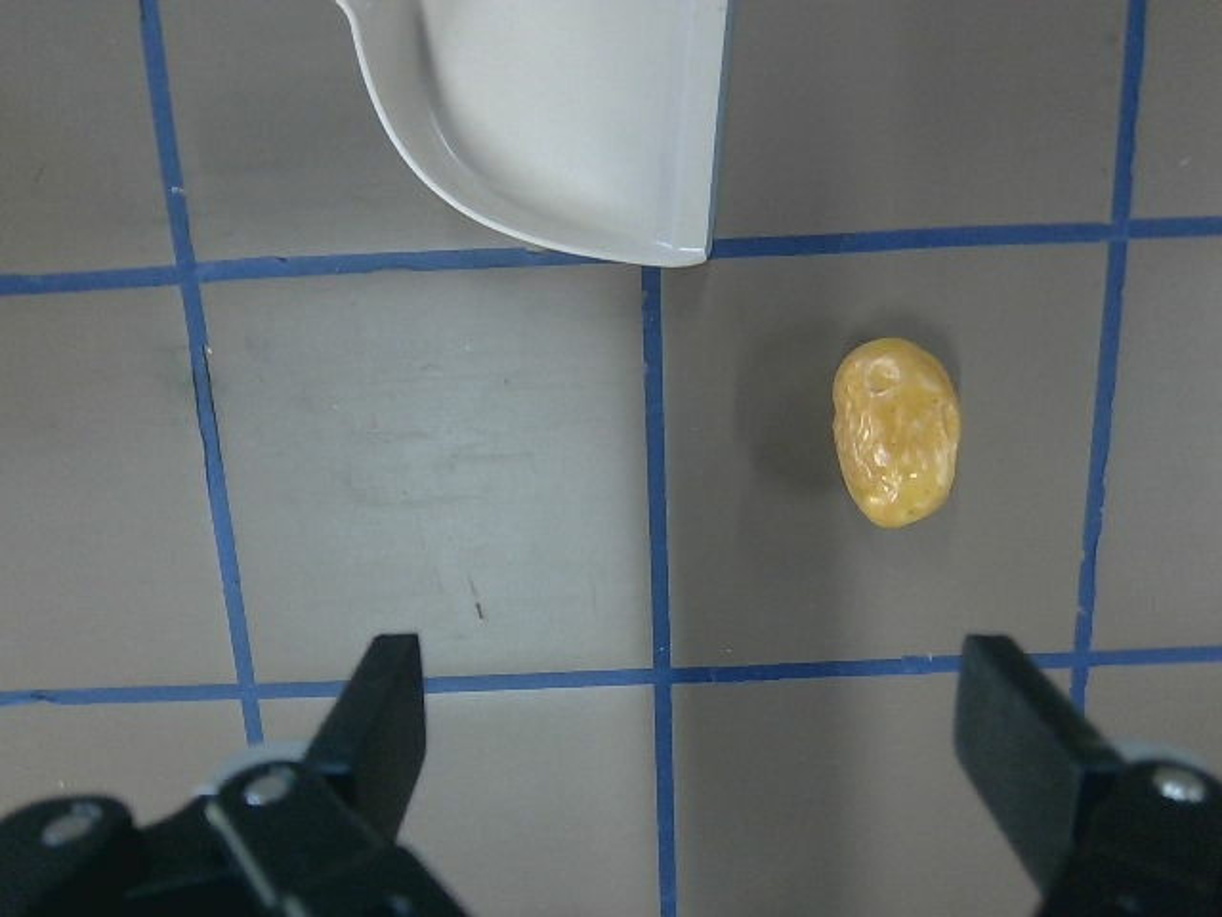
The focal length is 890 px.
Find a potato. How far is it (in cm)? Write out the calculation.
Position in the image: (894, 434)
Edges: (893, 338), (901, 525)
Apparent size = sqrt((901 - 893)^2 + (525 - 338)^2) = 187 px
True size ≈ 9.3 cm
Depth = focal length * true size / apparent size = 890 * 9.3 / 187 = 44.3 cm
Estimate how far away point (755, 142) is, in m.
0.445
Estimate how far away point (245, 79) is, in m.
0.438
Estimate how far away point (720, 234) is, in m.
0.455
